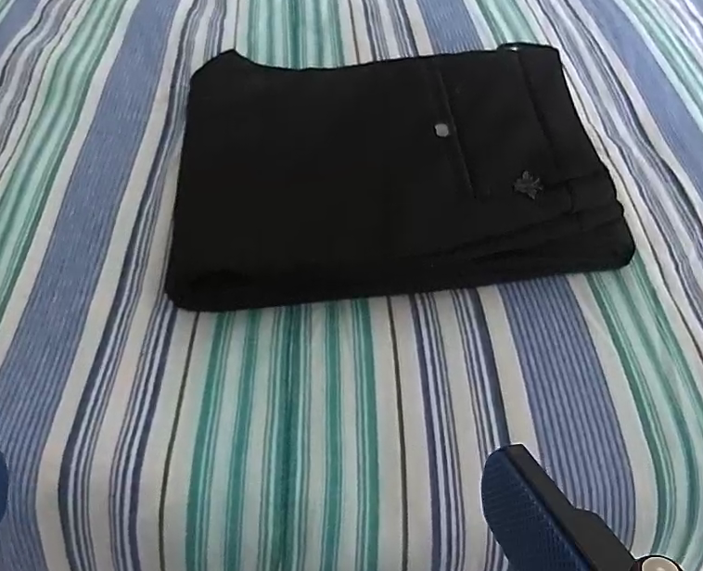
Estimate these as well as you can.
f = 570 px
How far from the camera would you say the black pants at (391, 175) is? [cm] Answer in JSON.
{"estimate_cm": 36.3}
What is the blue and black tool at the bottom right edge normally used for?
It is used for gripping and picking things up.
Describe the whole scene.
A folded black garment, which looks like a pair of pants, lies on a striped cloth that looks like a bedspread. The cloth has blue, green and cream stripes. Part of a blue and black gripper shows at the bottom right, with a bit more blue at the left edge.
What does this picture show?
It shows a folded black garment lying on a striped fabric, with part of a gripper in view.
depth from camera for the surface at (347, 366)
[cm] Answer in JSON.
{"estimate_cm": 32.2}
How far is the surface at (303, 458) from me, looking through this camera? [cm] Answer in JSON.
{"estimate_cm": 28.2}
